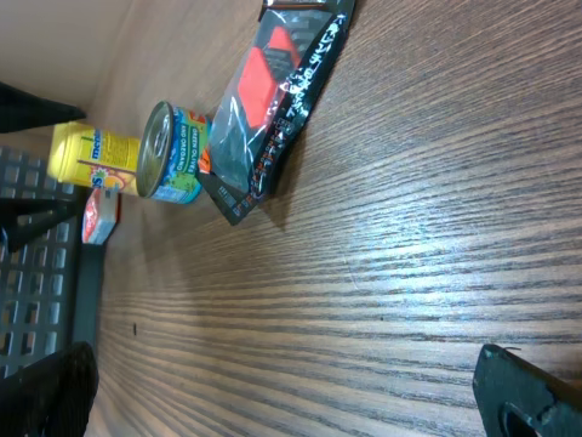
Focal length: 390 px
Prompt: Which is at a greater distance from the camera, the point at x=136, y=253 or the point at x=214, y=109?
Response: The point at x=136, y=253

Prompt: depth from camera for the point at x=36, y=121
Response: About 30.6 cm

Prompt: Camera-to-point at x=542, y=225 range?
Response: About 10.3 cm

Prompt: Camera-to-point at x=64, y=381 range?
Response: About 8.1 cm

